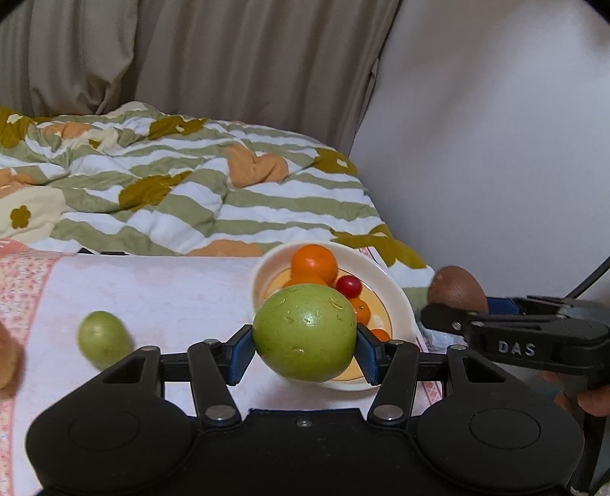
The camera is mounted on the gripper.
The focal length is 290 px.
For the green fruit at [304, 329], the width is 0.049m.
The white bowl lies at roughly 0.333m from the camera.
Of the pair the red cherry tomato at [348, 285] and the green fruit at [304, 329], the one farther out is the red cherry tomato.
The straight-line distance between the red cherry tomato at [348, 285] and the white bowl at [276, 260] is 0.090m.
